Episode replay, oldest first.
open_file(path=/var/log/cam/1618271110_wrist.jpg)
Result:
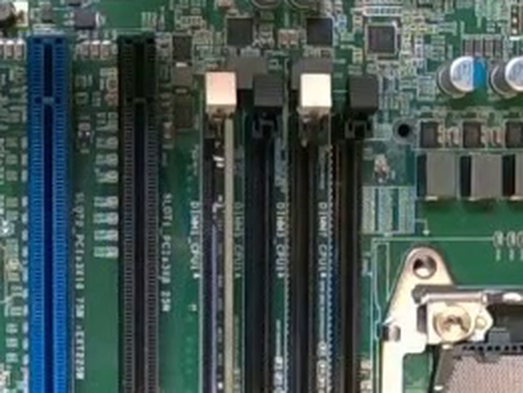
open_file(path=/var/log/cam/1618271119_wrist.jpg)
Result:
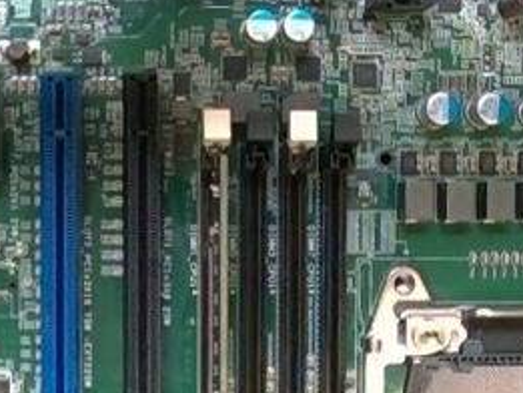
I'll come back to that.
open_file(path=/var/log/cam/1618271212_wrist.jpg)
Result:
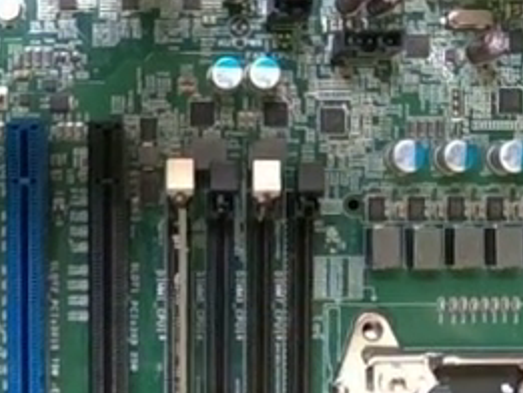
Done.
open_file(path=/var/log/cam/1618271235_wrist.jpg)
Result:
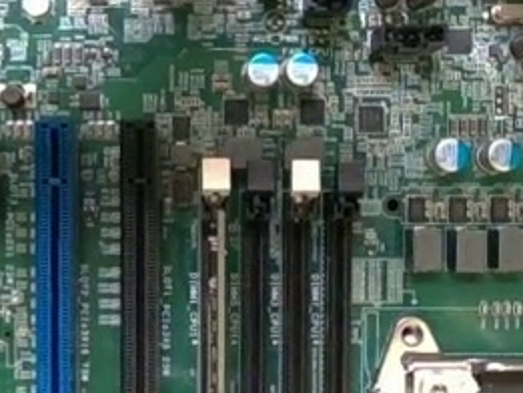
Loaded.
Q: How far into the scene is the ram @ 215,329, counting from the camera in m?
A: 0.186 m
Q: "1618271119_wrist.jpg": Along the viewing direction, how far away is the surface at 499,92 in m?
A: 0.213 m
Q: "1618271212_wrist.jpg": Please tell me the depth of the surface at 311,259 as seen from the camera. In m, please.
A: 0.203 m
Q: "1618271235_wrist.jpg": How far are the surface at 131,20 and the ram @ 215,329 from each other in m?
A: 0.079 m
